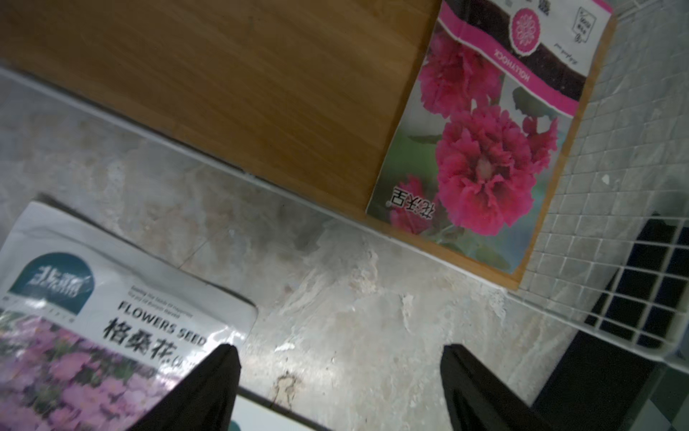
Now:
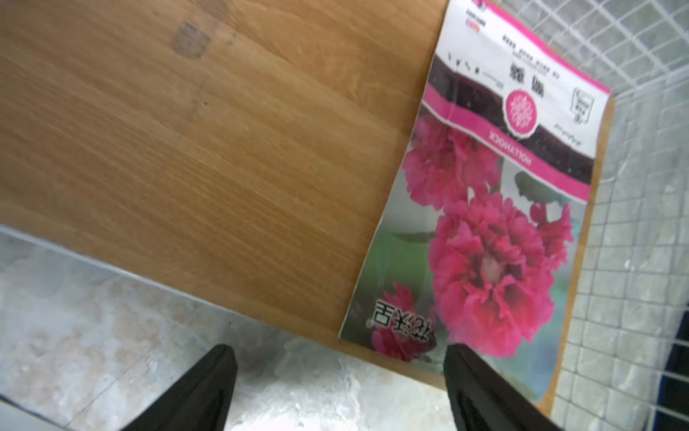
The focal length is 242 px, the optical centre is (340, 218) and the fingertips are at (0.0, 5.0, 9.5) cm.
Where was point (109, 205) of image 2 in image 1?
[197, 104]
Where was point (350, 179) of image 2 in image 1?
[375, 89]
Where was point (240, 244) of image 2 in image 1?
[292, 139]
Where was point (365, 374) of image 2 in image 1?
[382, 249]
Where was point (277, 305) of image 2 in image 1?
[320, 187]
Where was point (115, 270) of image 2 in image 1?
[199, 159]
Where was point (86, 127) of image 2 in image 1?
[173, 39]
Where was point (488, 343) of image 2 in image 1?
[477, 224]
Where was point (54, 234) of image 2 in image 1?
[162, 125]
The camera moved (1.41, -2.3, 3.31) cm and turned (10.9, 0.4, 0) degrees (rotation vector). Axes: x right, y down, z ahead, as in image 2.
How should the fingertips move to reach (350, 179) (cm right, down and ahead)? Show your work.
Same point in image 1: (375, 89)
Lens distortion: small, but non-square pixels can throw off triangulation
Depth ≈ 11.8 cm
Right of the camera = (x - centre x) × depth / focal length = (350 - 340) × 11.8 / 242 = 0.5 cm
Down from the camera = (y - centre y) × depth / focal length = (179 - 218) × 11.8 / 242 = -1.9 cm
Offset = (right, down, depth) - fingertips = (0.5, -1.9, 11.8) - (0.0, 5.0, 9.5) = (0.5, -6.9, 2.3) cm
Between the fingers? no
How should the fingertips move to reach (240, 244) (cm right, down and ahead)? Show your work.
Same point in image 1: (292, 139)
Lens distortion: small, but non-square pixels can throw off triangulation
Depth ≈ 10.5 cm
Right of the camera = (x - centre x) × depth / focal length = (240 - 340) × 10.5 / 242 = -4.3 cm
Down from the camera = (y - centre y) × depth / focal length = (244 - 218) × 10.5 / 242 = 1.1 cm
Offset = (right, down, depth) - fingertips = (-4.3, 1.1, 10.5) - (0.0, 5.0, 9.5) = (-4.3, -3.9, 1.0) cm
Between the fingers? no
